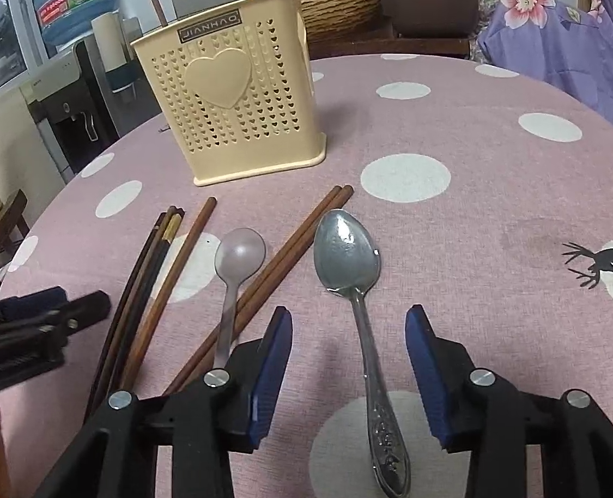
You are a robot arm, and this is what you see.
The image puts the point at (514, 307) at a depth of 149 millimeters.
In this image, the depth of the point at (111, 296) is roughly 234 millimeters.
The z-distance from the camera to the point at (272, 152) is 289 millimeters.
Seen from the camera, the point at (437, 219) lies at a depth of 210 millimeters.
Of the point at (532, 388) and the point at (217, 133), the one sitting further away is the point at (217, 133).
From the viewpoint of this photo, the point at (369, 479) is 114 millimeters away.
